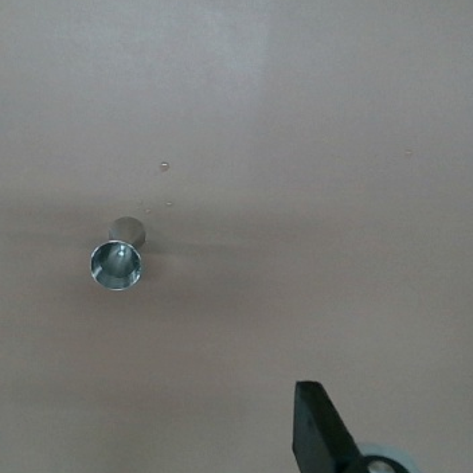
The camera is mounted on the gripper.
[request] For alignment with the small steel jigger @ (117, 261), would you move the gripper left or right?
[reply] left
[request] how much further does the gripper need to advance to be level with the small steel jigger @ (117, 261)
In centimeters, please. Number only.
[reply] 33.7
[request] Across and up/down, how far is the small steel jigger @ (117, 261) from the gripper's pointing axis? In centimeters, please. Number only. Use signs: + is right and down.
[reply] -4.7, 3.4
